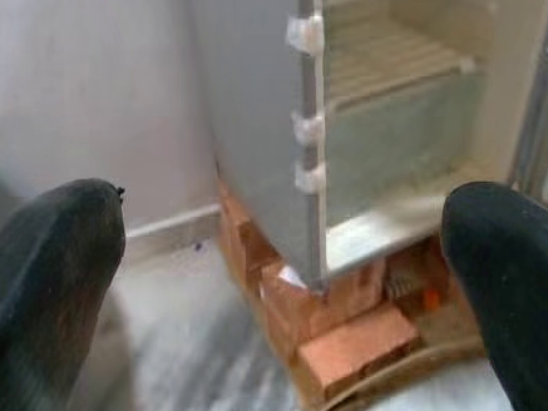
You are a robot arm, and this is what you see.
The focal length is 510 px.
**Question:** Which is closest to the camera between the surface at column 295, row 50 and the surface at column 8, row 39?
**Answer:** the surface at column 295, row 50

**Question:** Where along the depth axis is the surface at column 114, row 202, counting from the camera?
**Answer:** 9.8 centimeters

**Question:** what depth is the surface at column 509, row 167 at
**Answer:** 88.9 centimeters

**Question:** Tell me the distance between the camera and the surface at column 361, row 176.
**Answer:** 85.5 centimeters

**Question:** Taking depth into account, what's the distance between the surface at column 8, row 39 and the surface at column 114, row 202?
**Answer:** 87.6 centimeters

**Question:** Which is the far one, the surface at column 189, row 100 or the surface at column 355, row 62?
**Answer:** the surface at column 189, row 100

